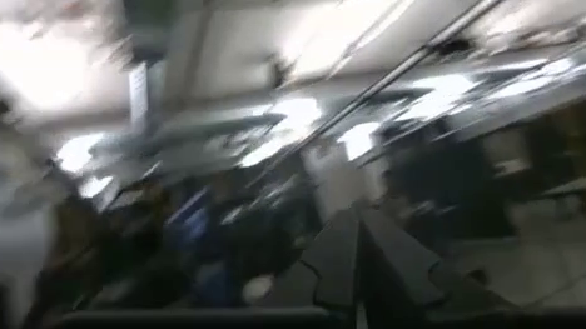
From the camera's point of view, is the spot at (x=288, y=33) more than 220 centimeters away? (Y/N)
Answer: Y
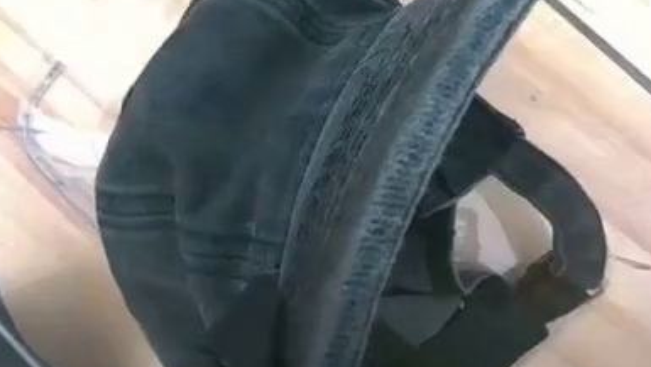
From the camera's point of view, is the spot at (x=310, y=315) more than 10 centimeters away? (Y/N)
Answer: N
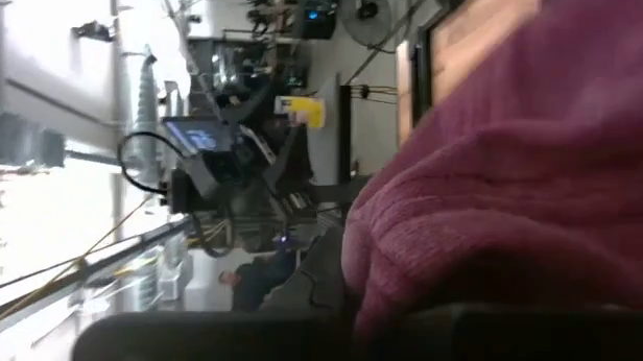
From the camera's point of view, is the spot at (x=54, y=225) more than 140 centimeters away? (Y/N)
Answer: Y
